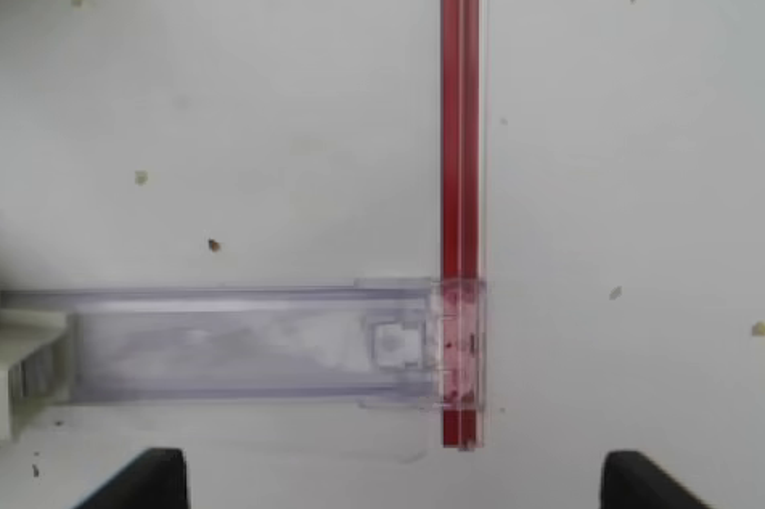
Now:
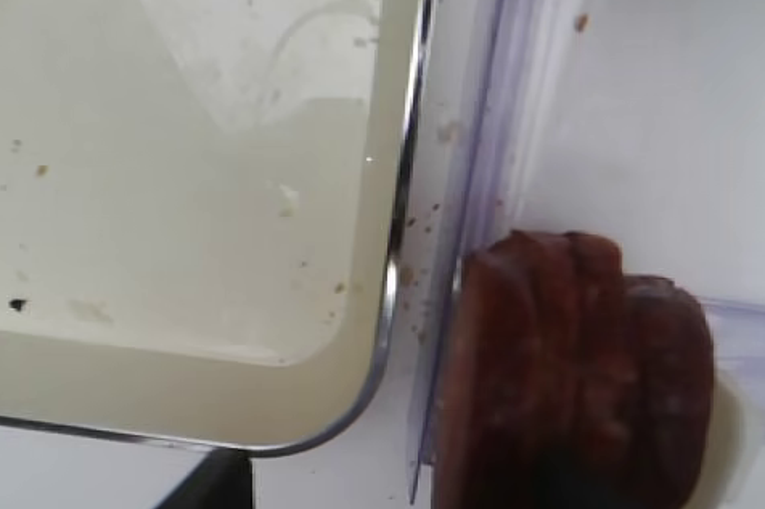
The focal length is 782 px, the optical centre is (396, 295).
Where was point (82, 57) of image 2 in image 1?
out of view
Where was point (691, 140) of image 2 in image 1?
[13, 164]
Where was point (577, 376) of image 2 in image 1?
out of view
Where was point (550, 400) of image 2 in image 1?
out of view
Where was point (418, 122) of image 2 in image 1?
out of view
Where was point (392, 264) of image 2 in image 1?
out of view
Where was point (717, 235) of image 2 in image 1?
[64, 236]
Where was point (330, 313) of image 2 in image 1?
out of view
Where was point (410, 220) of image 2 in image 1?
out of view
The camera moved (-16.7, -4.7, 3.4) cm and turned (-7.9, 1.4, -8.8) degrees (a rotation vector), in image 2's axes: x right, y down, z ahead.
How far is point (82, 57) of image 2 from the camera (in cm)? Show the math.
Same point in image 1: out of view, so can't triangulate
Depth ≈ 17.1 cm
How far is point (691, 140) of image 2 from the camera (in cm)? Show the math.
Same point in image 1: (13, 164)
Lens distortion: small
Without the rotation = (13, 164) rotated by (7.9, -1.4, 8.8) degrees = (8, -15)
Shift in x = 8 − 691 = -683 px
Pixels from centre = 8 − 396 = -388 px
Depth = (focal length × move right − pixels from centre × move ahead) / shift = (782 × (-16.7) − (-388) × 3.4) / (-683) = (-13059.4 − (-1319.2)) / (-683) = -11740.2 / (-683) = 17.2 cm
